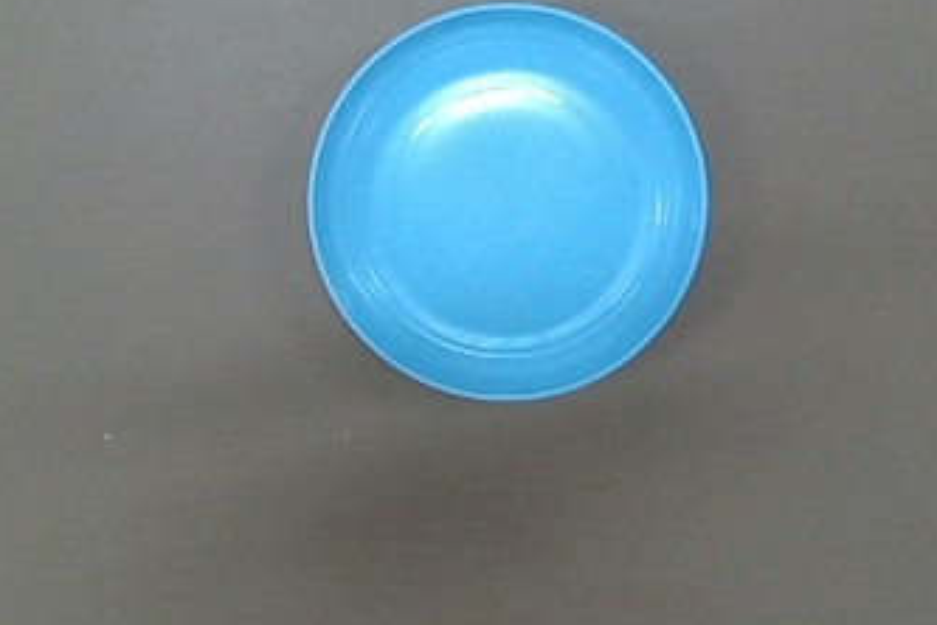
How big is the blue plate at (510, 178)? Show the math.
Real span ~ 19.7 cm
Edge pixels: (310, 201), (707, 201)
Span in the image = 707 - 310 = 397 px
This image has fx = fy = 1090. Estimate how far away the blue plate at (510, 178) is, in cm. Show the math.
Depth = focal length * real span / span in the image = 1090 * 19.7 / 397 = 54.1 cm
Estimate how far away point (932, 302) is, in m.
0.578
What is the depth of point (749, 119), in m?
0.562
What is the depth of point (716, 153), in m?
0.564
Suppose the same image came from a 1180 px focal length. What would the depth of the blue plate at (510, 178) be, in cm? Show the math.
Depth = focal length * real span / span in the image = 1180 * 19.7 / 397 = 58.6 cm
